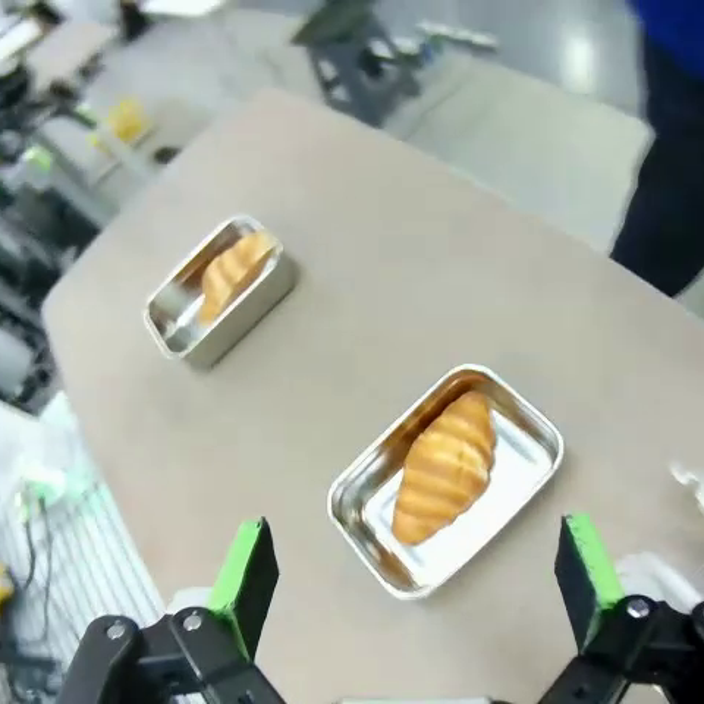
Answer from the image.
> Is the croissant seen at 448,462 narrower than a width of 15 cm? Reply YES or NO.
YES.
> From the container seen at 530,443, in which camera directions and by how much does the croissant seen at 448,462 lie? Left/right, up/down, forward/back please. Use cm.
7.8 cm left / 1.1 cm down / 2.6 cm back.
